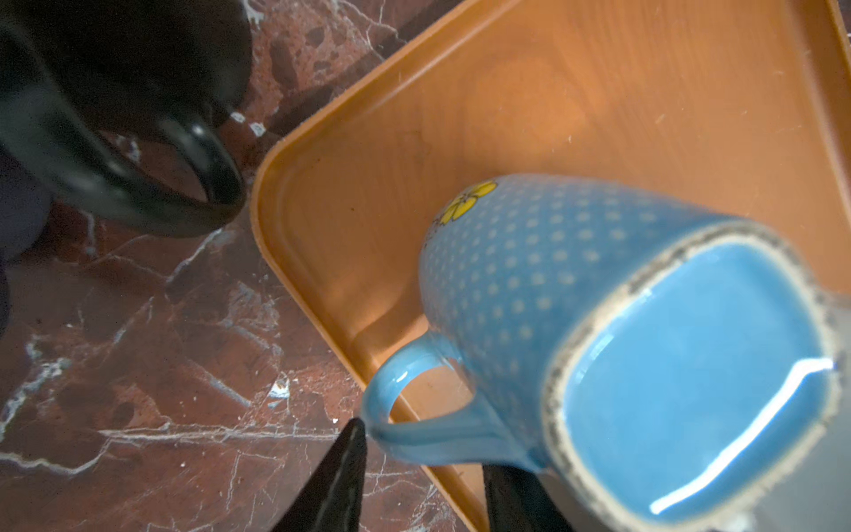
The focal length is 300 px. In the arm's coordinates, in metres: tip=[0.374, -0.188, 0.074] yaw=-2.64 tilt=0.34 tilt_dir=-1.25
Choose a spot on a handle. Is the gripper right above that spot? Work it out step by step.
Handle: at (489, 442)
Where the gripper would land: (413, 351)
Gap right in the image ≈ 0.012 m
Gap up in the image ≈ 0.020 m (measured parallel to the ground, though from here the point appears below the landing spot)
Image right, in the arm's axes = (cos(yaw), sin(yaw)) = (cos(-2.64), sin(-2.64)) = (-0.877, -0.481)
Image up, in the arm's axes = (-sin(yaw), cos(yaw)) = (0.481, -0.877)
Move = gap right * image right + gap up * image up = 0.012 * (-0.877, -0.481) + 0.020 * (0.481, -0.877) = (-0.001, -0.023) m
New position = tip + move = (0.374, -0.188) + (-0.001, -0.023) = (0.373, -0.211) m
Distance to move = sqrt((-0.001)^2 + (-0.023)^2) = 0.023 m
Lined up (within 0.02 m)? 0.023 >= 0.02, so no
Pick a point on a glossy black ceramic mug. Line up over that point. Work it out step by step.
Glossy black ceramic mug: at (140, 67)
Where the gripper would land: (413, 351)
Gap right in the image ≈ -0.083 m
Gap up in the image ≈ 0.105 m
Image right, in the arm's axes = (cos(yaw), sin(yaw)) = (cos(-2.64), sin(-2.64)) = (-0.877, -0.481)
Image up, in the arm's axes = (-sin(yaw), cos(yaw)) = (0.481, -0.877)
Move = gap right * image right + gap up * image up = -0.083 * (-0.877, -0.481) + 0.105 * (0.481, -0.877) = (0.123, -0.052) m
New position = tip + move = (0.374, -0.188) + (0.123, -0.052) = (0.497, -0.240) m
Distance to move = sqrt(0.123^2 + (-0.052)^2) = 0.134 m
Already lined up (within 0.02 m)? 0.134 >= 0.02, so no
